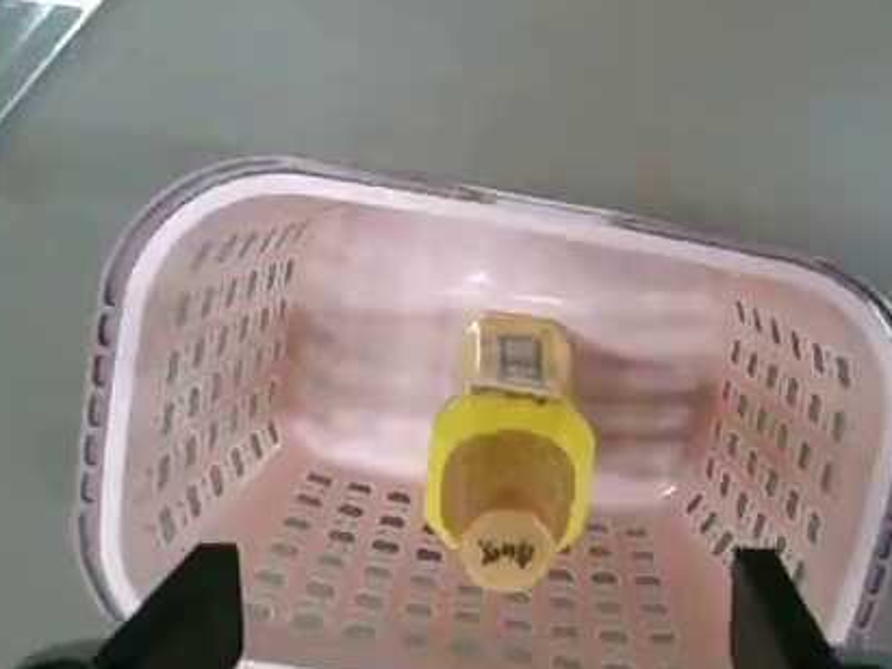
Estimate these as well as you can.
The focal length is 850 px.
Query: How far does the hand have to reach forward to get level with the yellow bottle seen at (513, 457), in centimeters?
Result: Estimated 12.9 cm.
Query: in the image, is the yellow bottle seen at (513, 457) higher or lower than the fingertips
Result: The yellow bottle seen at (513, 457) is higher in the image.
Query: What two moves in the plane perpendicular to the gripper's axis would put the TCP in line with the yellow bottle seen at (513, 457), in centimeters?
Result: Move the gripper 0.2 cm left and 2.4 cm down.
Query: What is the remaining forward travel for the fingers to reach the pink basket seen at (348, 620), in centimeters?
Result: Around 18.5 cm to go.
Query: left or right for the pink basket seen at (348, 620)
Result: Left, that's it.
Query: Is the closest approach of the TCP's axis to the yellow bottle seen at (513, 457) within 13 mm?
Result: no
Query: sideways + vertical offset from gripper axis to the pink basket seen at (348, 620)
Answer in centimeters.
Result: To line the gripper up with the pink basket seen at (348, 620) in its own frame, it should move 7.4 cm left and 11.5 cm down.
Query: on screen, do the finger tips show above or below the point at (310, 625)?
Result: The finger tips appear above the point at (310, 625) in the picture.
